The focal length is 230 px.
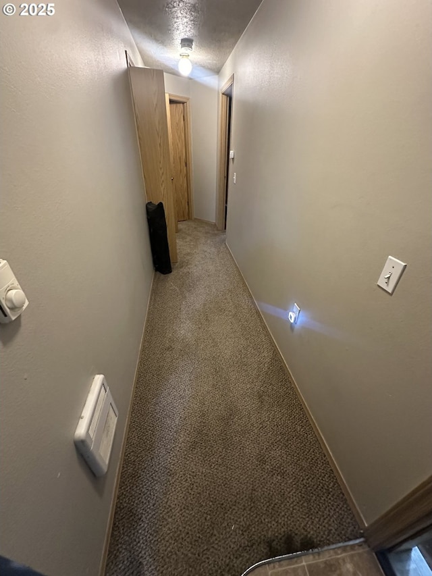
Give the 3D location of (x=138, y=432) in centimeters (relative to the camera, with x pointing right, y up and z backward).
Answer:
(-44, -82, -128)

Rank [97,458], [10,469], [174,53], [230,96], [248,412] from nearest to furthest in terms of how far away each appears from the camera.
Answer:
[10,469] < [97,458] < [248,412] < [174,53] < [230,96]

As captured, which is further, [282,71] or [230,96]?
[230,96]

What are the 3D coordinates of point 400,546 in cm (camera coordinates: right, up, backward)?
(69, -97, -85)

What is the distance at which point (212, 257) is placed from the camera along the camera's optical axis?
3.22 metres

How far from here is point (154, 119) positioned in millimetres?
2268

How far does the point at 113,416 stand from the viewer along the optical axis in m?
1.01

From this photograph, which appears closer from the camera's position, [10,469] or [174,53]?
[10,469]

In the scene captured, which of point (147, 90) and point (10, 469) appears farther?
point (147, 90)

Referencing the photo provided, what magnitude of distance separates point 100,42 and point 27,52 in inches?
37.8

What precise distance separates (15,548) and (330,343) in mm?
1226

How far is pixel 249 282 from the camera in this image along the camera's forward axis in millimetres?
2482

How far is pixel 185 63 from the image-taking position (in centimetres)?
264

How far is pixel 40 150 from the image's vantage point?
65cm

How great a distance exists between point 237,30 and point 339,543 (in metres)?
3.63

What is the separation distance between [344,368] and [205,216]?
3969 mm

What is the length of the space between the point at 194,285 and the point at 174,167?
2.71m

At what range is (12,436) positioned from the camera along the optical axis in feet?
1.56

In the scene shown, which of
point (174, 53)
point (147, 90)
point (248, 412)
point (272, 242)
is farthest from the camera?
point (174, 53)

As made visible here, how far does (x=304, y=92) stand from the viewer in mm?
1197

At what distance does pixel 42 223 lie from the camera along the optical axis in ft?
2.06

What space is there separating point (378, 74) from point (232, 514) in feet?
5.92

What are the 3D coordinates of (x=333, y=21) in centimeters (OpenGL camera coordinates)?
(50, 114, -96)
